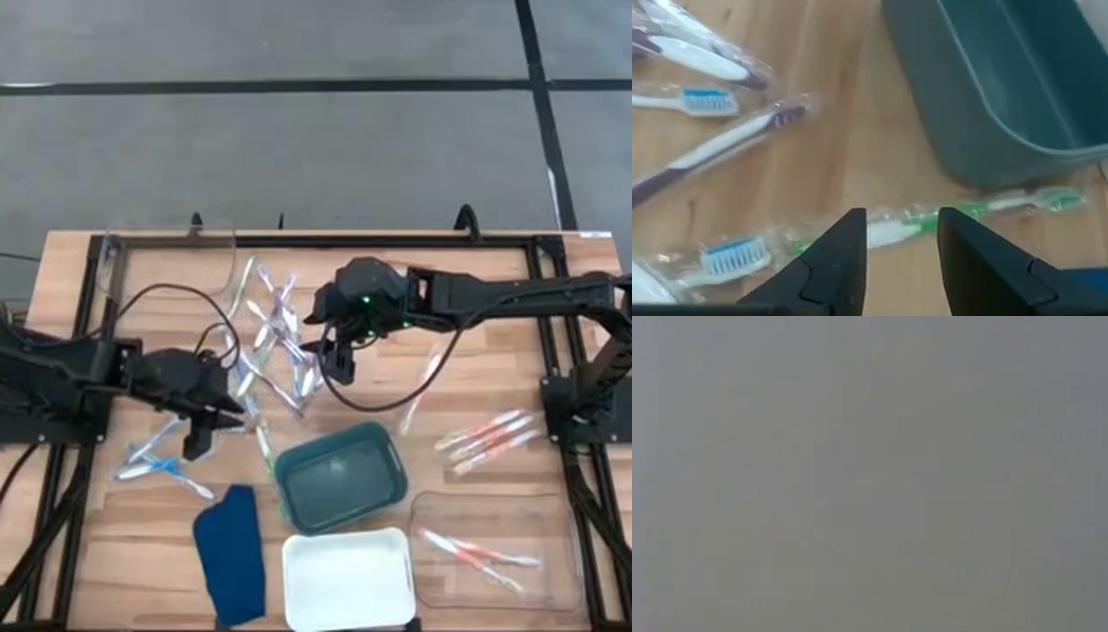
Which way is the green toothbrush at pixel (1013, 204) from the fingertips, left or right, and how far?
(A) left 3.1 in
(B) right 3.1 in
(B)
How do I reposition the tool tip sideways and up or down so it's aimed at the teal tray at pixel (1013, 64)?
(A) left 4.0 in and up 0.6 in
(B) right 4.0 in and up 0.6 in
(B)
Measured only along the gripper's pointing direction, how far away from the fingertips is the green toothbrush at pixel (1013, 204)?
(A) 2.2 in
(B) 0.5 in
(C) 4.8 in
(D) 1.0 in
(C)
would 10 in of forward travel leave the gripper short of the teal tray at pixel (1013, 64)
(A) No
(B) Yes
(A)
